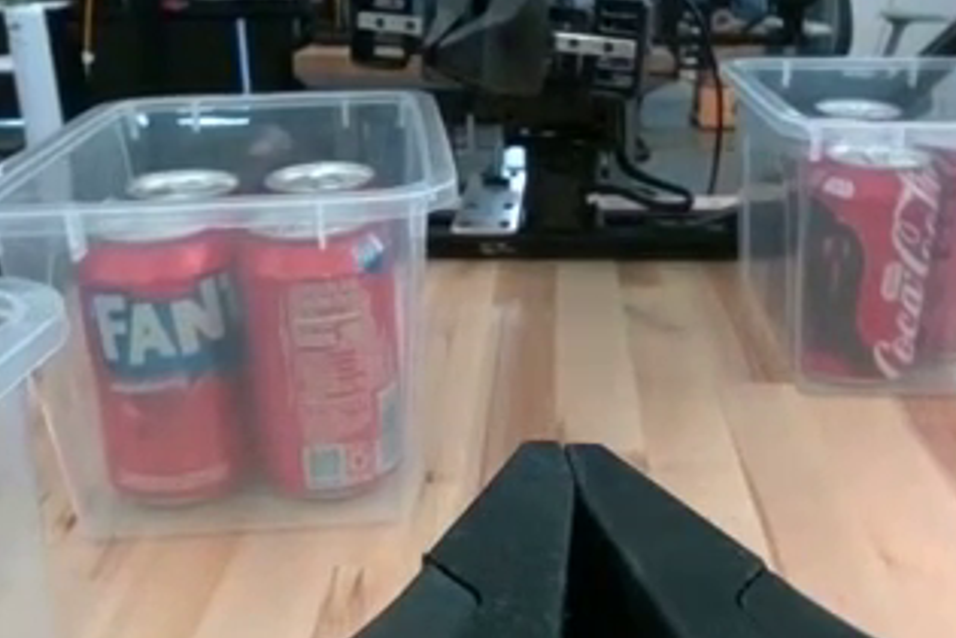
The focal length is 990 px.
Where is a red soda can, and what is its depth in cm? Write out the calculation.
Location: (153, 277)
Edges: (96, 372), (241, 354)
Size in pixels = sqrt((241 - 96)**2 + (372 - 354)**2) = 146 px
Real size ~ 4.9 cm
Depth = focal length * real size / size in pixels = 990 * 4.9 / 146 = 33.2 cm
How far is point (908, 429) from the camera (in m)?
0.418
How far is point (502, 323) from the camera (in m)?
0.524
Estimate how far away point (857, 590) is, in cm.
32.8
